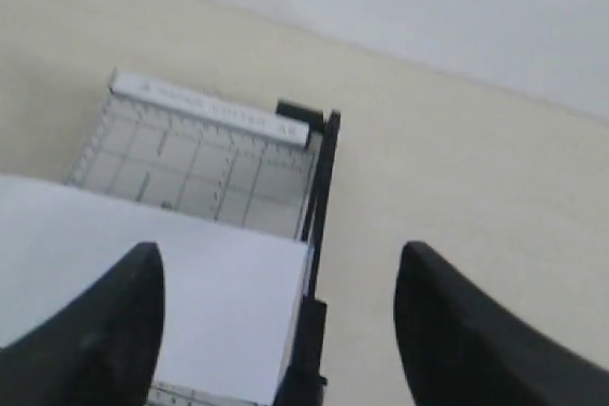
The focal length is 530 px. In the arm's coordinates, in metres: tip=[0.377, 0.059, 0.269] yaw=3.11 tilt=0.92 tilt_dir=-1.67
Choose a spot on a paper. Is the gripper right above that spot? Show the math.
Paper: pixel (26, 243)
Going straight down, the gripper lands at: (238, 404)
Error right in the picture ≈ -0.149 m
Error up in the picture ≈ 0.096 m
Picture right, in the arm's axes = (cos(yaw), sin(yaw)) = (cos(3.11), sin(3.11)) = (-1.000, 0.032)
Picture up, in the arm's axes = (-sin(yaw), cos(yaw)) = (-0.032, -1.000)
Move = error right × picture right + error up × picture up = -0.149 × (-1.000, 0.032) + 0.096 × (-0.032, -1.000) = (0.146, -0.101) m
Goal = tip + move = (0.377, 0.059) + (0.146, -0.101) = (0.523, -0.042) m
Distance to move = √(0.146² + (-0.101)²) = 0.178 m
Lined up (within 0.02 m)? 0.178 ≥ 0.02, so no
